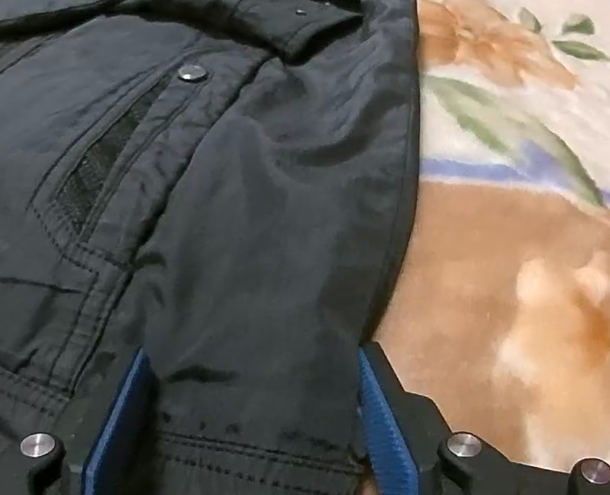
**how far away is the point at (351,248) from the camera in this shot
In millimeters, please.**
134 millimeters.

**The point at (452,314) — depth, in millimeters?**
133 millimeters.

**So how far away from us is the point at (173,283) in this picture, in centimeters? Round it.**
13 centimeters.

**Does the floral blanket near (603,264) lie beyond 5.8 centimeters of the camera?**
Yes.

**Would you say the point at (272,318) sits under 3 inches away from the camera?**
No.

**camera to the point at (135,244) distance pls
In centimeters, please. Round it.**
14 centimeters.

